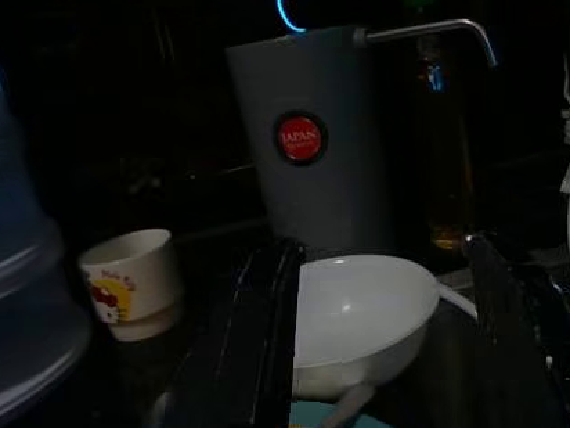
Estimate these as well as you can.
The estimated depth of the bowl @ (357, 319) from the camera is 451 millimetres.
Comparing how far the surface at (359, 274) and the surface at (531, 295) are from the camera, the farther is the surface at (359, 274).
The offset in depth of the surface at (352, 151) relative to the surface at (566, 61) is -75 millimetres.
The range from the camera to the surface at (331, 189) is 490 millimetres.
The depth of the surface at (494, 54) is 405 millimetres.
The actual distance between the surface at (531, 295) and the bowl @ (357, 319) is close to 378 millimetres.
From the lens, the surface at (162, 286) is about 540 millimetres away.
